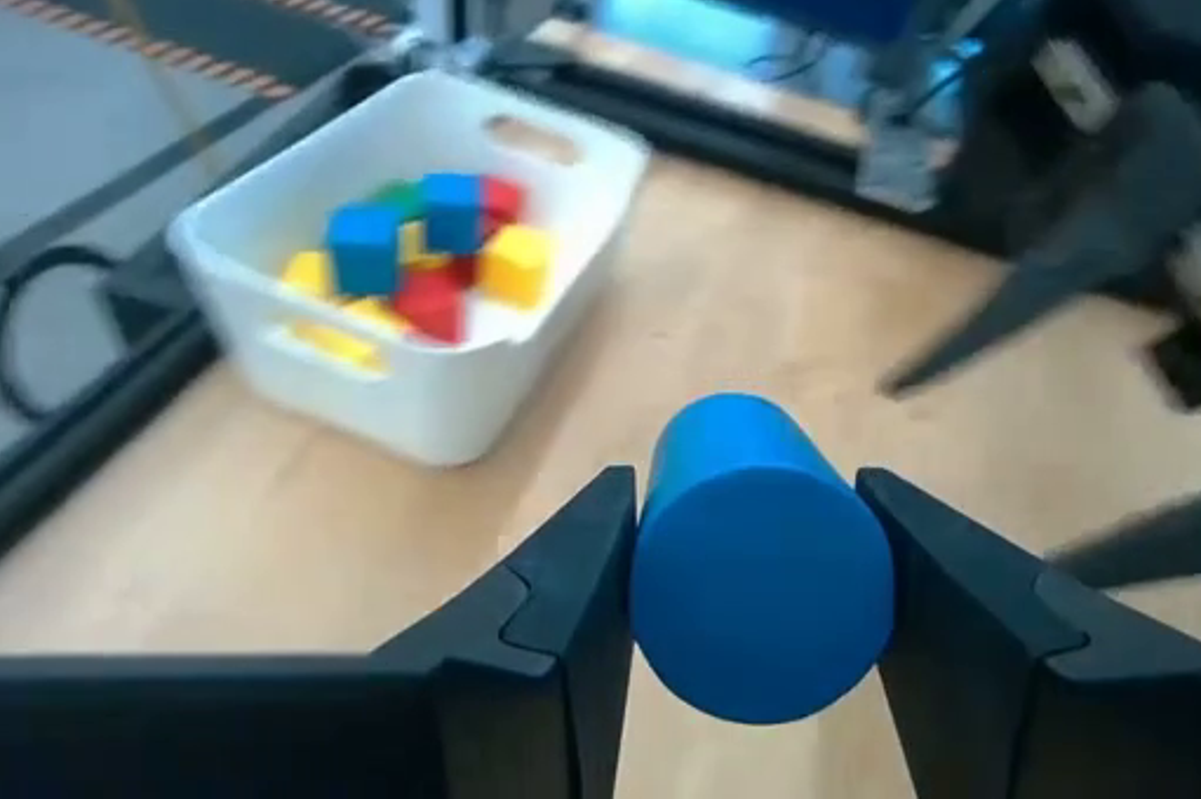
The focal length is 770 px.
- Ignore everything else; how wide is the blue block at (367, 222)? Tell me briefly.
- Around 29 millimetres, I'd say.
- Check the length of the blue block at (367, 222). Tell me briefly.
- 40 millimetres, roughly.
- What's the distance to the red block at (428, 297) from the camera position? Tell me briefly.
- Its depth is about 358 millimetres.
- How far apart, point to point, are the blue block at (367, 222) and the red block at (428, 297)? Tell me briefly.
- 43 millimetres
